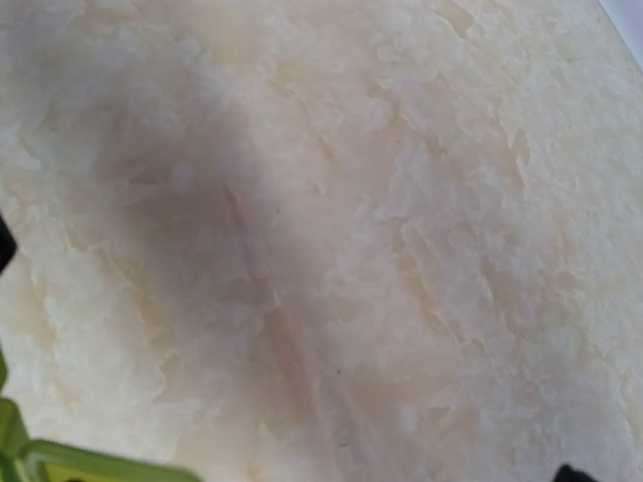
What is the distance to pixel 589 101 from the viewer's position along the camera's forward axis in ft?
1.252

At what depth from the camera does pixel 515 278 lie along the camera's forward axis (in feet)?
1.012

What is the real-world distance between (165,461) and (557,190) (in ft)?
0.988

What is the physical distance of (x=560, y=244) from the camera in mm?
328

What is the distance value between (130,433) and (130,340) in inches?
1.70

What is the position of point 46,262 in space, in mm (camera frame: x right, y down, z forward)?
(-130, 10, 230)

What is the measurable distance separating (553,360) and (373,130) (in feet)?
0.600

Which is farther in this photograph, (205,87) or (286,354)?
(205,87)

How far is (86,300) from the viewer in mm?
231

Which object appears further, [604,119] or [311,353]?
[604,119]

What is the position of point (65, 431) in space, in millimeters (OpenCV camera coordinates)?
(-114, 87, 212)

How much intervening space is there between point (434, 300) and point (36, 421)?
0.215 meters

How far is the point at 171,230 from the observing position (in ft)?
0.831

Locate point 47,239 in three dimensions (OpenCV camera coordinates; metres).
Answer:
(-0.131, -0.001, 0.233)

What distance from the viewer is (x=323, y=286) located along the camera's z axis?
269 millimetres

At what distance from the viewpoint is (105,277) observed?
23.7 cm

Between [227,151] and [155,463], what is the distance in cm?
16.3

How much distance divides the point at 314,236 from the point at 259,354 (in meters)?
0.070

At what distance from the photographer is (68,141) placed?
0.249 meters

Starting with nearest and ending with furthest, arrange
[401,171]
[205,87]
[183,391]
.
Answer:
[183,391] → [205,87] → [401,171]

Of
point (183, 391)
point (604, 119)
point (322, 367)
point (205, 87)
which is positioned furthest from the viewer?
point (604, 119)

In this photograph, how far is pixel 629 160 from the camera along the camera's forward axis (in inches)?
14.87

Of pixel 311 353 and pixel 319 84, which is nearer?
pixel 311 353
